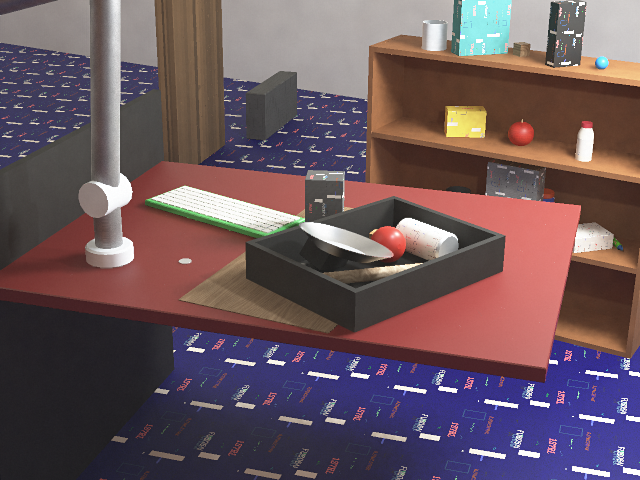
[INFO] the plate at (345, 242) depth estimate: 2.00 metres
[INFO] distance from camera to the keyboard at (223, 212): 2.28 metres
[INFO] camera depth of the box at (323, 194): 2.15 metres
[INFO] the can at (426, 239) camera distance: 2.04 metres
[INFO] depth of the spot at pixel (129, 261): 2.06 metres
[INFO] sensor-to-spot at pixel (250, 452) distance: 2.54 metres
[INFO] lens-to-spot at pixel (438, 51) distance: 3.05 metres
